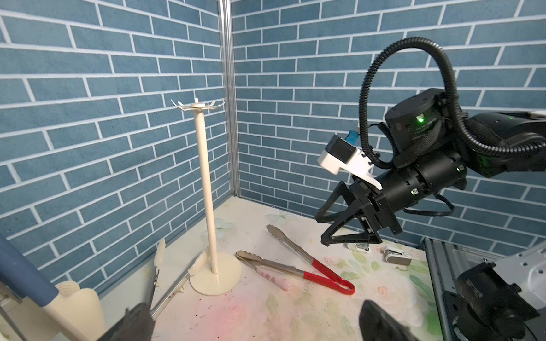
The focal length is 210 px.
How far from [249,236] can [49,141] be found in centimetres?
53.7

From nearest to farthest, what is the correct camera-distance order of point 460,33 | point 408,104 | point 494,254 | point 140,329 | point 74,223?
point 140,329 → point 408,104 → point 74,223 → point 460,33 → point 494,254

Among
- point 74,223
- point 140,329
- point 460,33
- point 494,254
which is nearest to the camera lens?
point 140,329

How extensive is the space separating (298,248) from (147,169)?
19.16 inches

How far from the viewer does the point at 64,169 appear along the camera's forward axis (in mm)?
398

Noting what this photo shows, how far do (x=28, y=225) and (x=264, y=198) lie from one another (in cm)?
73.7

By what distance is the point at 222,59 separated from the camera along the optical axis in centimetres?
78.0

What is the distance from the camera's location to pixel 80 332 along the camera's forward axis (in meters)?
0.206

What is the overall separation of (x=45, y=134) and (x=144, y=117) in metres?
0.203

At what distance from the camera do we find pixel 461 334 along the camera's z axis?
1.432 ft

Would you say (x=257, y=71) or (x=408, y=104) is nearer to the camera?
(x=408, y=104)

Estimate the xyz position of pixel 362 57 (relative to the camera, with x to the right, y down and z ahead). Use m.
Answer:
(0.251, -0.299, 0.651)

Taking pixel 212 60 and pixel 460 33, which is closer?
pixel 460 33

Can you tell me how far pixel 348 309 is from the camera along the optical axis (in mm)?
488

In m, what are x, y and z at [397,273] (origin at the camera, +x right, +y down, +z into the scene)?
(0.337, 0.264, 0.595)

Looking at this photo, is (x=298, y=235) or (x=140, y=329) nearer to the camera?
(x=140, y=329)

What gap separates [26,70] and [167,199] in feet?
1.347

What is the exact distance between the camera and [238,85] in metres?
0.829

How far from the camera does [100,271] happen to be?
48.7 centimetres

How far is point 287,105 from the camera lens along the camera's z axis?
2.567 feet

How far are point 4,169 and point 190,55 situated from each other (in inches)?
19.73

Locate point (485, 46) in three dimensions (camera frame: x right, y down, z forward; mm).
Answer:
(485, -266, 553)

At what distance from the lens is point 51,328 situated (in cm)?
20.5
